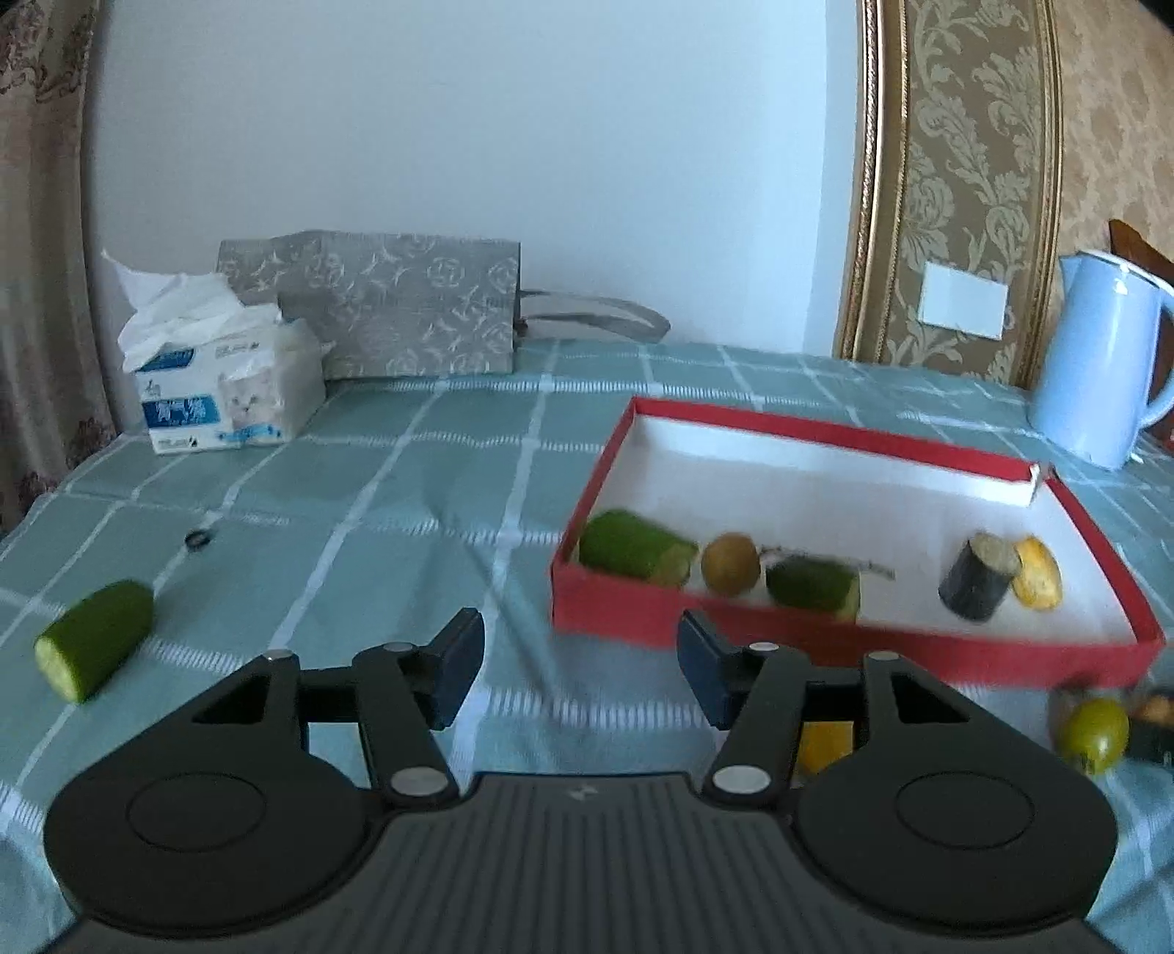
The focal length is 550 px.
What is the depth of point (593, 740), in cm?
17.5
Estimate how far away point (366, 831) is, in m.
0.05
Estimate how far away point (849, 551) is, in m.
0.27
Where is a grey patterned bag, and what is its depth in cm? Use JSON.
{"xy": [397, 303], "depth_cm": 44.4}
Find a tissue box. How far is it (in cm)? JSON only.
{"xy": [254, 385], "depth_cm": 32.7}
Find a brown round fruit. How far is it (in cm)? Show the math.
Location: (731, 568)
Edges: (702, 574), (759, 555)
Span in the image = √((759 - 702)² + (574 - 555)²) = 60 px
Real span ≈ 2.4 cm
Depth = focal length · real span / span in the image = 550 · 2.4 / 60 = 22.0 cm
